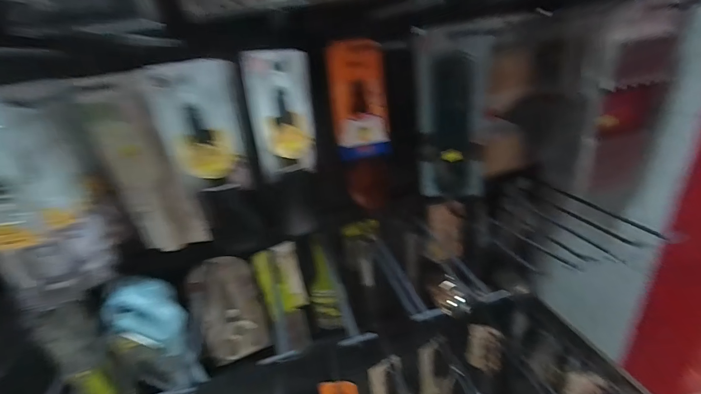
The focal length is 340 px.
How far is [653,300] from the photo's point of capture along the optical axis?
0.617 meters

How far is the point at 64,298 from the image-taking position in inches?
16.63

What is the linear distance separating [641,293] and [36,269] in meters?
0.937

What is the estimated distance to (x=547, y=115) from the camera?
1.846 ft

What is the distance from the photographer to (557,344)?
0.787m

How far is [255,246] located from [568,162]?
0.534 meters

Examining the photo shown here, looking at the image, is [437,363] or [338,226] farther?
[437,363]

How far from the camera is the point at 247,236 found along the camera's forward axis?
1.603 feet

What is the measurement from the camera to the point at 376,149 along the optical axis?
568mm

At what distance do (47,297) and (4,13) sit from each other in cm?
31.0

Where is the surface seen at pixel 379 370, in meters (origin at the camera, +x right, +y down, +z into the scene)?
(0.067, 0.399, 0.777)

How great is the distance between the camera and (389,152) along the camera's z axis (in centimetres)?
57.4

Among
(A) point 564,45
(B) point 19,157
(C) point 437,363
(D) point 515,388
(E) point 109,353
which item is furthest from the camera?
(D) point 515,388

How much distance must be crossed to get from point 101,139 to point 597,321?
959 millimetres

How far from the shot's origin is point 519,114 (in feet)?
2.103

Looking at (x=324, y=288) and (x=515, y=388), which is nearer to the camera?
(x=324, y=288)

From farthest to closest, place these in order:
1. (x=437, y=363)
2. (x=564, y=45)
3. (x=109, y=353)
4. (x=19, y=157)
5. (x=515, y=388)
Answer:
(x=515, y=388), (x=437, y=363), (x=109, y=353), (x=564, y=45), (x=19, y=157)

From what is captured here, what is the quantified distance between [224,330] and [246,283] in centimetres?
11.8

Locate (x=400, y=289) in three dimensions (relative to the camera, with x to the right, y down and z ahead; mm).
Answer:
(109, 204, 746)

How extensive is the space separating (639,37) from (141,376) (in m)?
1.062

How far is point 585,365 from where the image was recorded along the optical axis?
71.9 cm

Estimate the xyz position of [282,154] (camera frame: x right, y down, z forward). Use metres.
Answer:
(-0.088, -0.055, 0.436)

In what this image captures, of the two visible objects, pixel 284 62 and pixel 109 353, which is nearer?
pixel 284 62
